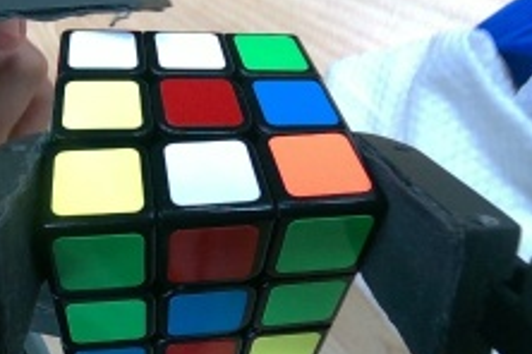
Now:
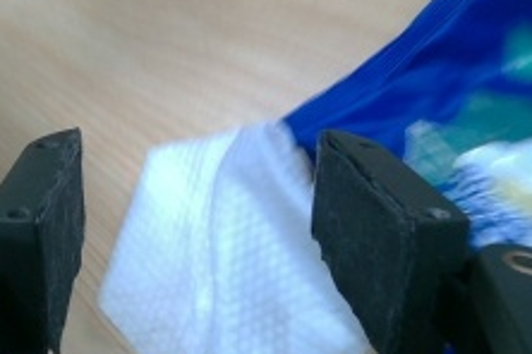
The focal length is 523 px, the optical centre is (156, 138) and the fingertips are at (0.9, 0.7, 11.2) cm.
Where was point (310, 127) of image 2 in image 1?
[512, 33]
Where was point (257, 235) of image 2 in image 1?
[455, 141]
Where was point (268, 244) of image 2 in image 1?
[466, 150]
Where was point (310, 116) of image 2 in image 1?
[513, 20]
